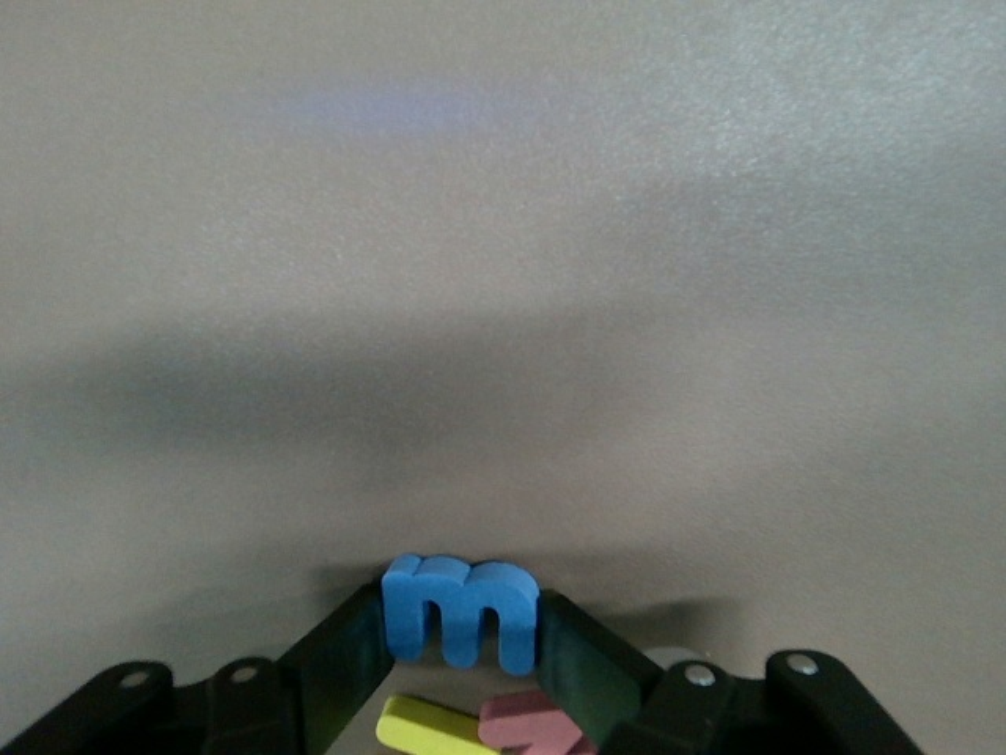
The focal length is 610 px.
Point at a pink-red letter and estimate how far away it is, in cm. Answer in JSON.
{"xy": [532, 724], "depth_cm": 14.7}
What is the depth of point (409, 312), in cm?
13.6
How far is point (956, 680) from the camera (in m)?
0.142
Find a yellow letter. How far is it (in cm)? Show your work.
Location: (433, 727)
Edge pixels: (378, 725), (478, 725)
Span in the image = 478 - 378 = 100 px
Real span ≈ 2.5 cm
Depth = focal length * real span / span in the image = 610 * 2.5 / 100 = 15.2 cm
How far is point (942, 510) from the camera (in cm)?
13.4
